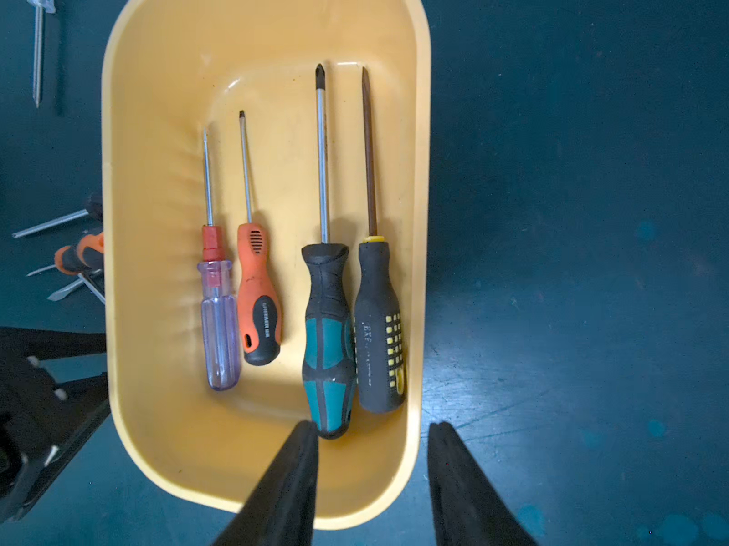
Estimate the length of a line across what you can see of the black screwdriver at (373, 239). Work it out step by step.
Actual size ≈ 19.9 cm
Opposite edges: (366, 69), (382, 412)
Apparent size = √((382 - 366)² + (412 - 69)²) = 343 px
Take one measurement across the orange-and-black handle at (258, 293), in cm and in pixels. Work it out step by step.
Actual size ≈ 2.4 cm
Opposite edges: (237, 296), (275, 291)
Apparent size = √((275 - 237)² + (296 - 291)²) = 38 px
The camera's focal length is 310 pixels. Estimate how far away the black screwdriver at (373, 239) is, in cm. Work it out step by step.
Depth = focal length · actual size / apparent size = 310 · 19.9 / 343 = 18.0 cm
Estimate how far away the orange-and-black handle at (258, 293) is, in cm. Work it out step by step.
Depth = focal length · actual size / apparent size = 310 · 2.4 / 38 = 19.6 cm
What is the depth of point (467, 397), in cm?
19.6
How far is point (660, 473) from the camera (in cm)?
17.7
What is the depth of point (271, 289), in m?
0.205
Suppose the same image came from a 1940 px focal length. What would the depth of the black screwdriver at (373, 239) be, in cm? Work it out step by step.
Depth = focal length · actual size / apparent size = 1940 · 19.9 / 343 = 112.6 cm
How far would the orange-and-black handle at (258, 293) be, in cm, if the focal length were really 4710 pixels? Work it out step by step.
Depth = focal length · actual size / apparent size = 4710 · 2.4 / 38 = 297.5 cm
